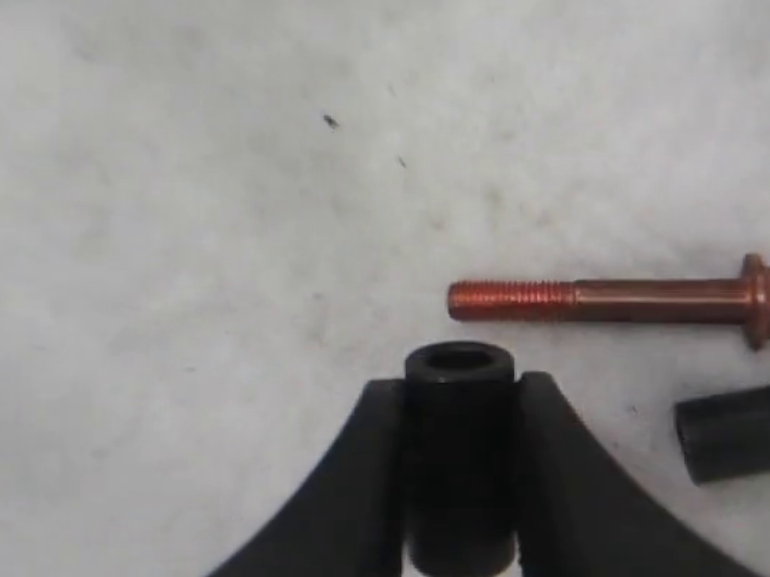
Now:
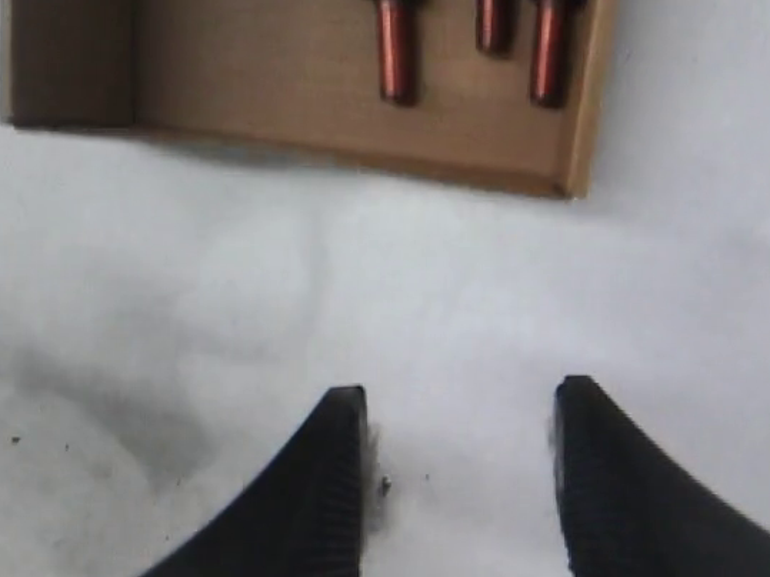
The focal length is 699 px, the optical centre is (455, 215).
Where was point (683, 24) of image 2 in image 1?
out of view
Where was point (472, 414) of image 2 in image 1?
out of view
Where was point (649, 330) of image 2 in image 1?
out of view
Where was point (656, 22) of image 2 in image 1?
out of view
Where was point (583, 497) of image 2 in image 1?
on the gripper
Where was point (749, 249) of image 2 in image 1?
out of view
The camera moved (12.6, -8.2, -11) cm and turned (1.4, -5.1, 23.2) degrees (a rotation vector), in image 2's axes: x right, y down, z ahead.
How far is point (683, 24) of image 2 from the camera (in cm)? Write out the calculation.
Same point in image 1: out of view, so can't triangulate
Estimated depth ≈ 20.7 cm
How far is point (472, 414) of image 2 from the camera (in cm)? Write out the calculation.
Same point in image 1: out of view, so can't triangulate
Estimated depth ≈ 23.3 cm
